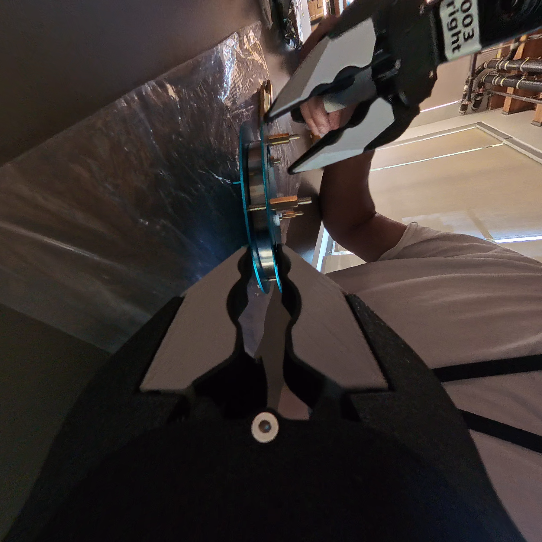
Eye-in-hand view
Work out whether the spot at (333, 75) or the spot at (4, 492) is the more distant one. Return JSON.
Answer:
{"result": "spot at (333, 75)"}
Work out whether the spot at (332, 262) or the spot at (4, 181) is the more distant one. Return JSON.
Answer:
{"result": "spot at (332, 262)"}
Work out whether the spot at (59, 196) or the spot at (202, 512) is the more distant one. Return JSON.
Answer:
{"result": "spot at (59, 196)"}
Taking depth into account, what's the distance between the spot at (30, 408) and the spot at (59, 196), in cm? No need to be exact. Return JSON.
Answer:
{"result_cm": 7}
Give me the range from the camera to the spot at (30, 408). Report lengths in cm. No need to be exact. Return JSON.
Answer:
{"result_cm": 7}
